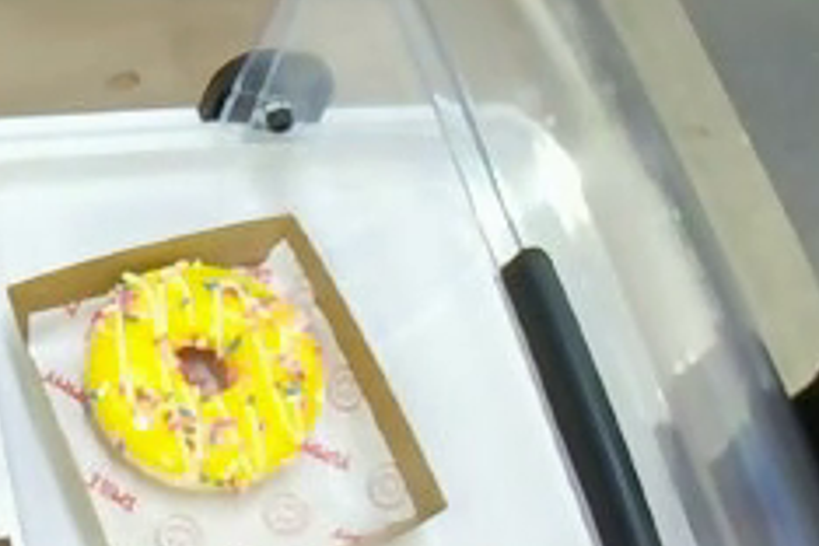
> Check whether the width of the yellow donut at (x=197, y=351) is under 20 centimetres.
yes
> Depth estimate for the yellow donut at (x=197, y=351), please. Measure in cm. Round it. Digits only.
49
